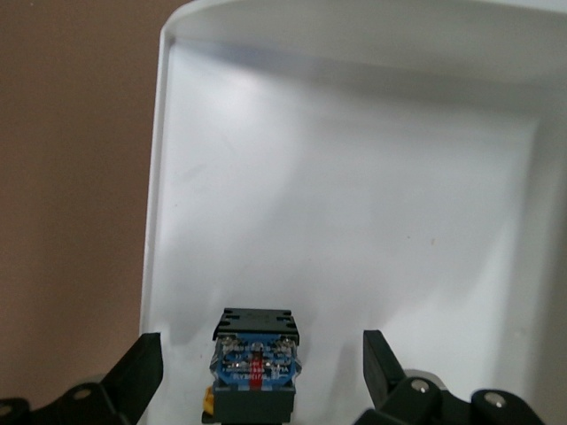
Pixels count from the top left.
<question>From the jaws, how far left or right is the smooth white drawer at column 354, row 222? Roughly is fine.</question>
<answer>4 centimeters right.</answer>
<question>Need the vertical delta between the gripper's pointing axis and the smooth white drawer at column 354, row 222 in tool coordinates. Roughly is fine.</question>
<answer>5 centimeters up.</answer>
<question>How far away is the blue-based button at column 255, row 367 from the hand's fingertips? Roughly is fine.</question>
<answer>3 centimeters.</answer>
